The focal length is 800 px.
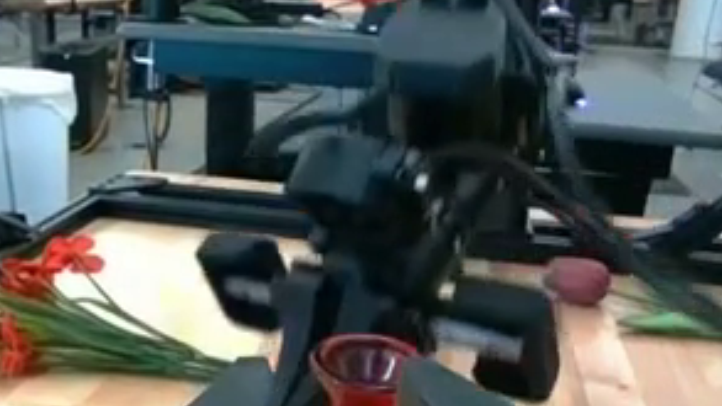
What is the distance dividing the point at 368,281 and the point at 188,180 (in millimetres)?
496

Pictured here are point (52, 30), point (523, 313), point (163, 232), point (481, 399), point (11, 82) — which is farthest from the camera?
point (52, 30)

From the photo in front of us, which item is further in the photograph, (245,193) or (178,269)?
(245,193)

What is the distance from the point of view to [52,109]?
303.4 cm

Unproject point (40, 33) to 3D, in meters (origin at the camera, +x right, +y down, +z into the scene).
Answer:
(-1.895, -1.007, 4.572)

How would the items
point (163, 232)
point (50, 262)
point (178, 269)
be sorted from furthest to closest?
point (163, 232) > point (178, 269) > point (50, 262)

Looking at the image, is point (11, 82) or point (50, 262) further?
point (11, 82)

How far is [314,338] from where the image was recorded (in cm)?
34.6

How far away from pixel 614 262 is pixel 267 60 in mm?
548

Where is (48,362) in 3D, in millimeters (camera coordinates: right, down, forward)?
(-185, 95, 449)

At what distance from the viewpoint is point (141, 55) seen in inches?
42.88

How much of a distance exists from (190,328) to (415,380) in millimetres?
437

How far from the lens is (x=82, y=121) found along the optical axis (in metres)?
3.66

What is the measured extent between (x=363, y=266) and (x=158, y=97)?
2.873 ft

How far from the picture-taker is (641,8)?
196.17 inches

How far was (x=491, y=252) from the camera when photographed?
0.69m

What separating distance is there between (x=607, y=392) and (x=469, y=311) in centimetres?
18.3

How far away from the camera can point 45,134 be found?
3071 millimetres

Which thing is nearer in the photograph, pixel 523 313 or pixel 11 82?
pixel 523 313

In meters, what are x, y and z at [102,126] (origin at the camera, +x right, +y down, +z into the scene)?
(-1.248, -0.368, 3.741)

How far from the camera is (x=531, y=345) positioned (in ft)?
1.11

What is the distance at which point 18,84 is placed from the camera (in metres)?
3.04

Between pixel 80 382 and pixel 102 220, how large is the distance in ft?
0.98
